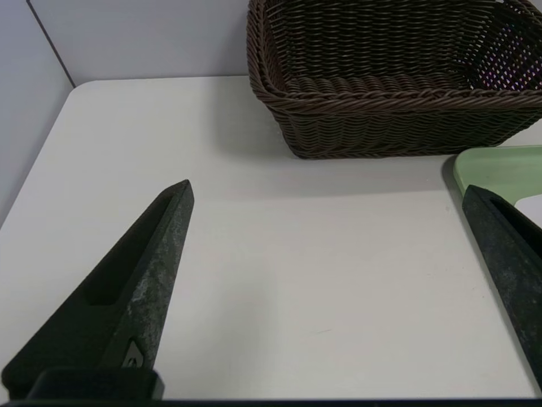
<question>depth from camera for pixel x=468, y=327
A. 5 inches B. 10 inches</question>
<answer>B</answer>
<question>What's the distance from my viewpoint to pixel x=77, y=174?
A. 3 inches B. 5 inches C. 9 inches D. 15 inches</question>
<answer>D</answer>
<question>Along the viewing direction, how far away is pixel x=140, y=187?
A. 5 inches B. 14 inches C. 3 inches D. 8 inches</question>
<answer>B</answer>
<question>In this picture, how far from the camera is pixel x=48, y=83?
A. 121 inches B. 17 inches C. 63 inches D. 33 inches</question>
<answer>B</answer>
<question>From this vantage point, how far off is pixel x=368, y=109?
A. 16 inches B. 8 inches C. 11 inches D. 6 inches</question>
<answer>C</answer>
